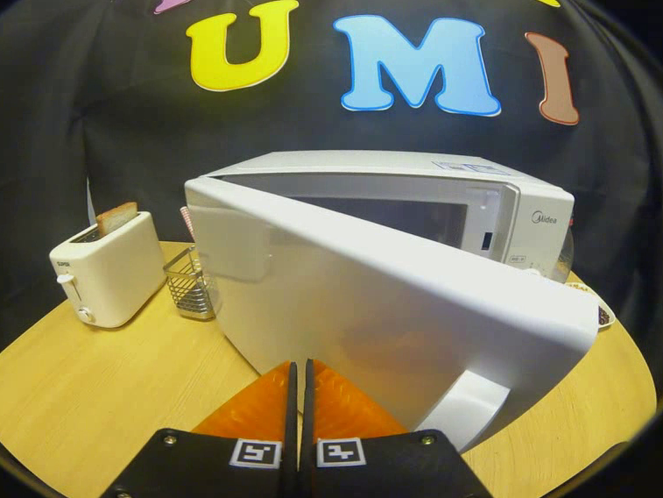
Depth-wise, the spot at (384, 144) or the spot at (122, 330): which comes first?
spot at (122, 330)
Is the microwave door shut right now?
No, the microwave door is partly open.
Of the microwave located at (420, 188) and the spot at (235, 137), which one is farther from the camera?
spot at (235, 137)
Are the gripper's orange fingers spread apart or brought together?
The gripper is closed, with its fingers almost touching.
At what distance from the camera does the spot at (312, 74) appear in mm? Digits only.
538
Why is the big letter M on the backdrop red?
It isn't red; the M is blue.
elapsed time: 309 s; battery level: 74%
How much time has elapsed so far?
So far, 309 seconds have elapsed.
